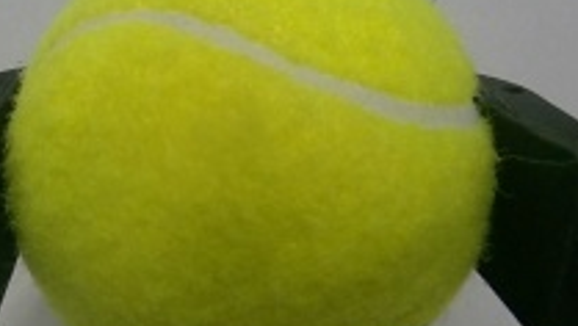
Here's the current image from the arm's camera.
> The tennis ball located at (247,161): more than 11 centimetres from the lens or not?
No.
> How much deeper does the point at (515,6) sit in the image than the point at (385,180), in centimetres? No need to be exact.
10
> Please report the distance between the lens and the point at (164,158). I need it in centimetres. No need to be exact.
7
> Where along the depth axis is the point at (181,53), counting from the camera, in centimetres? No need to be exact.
7
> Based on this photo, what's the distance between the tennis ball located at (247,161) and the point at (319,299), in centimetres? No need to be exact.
2
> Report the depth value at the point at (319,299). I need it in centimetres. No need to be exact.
7
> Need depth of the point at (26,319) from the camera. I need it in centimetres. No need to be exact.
12
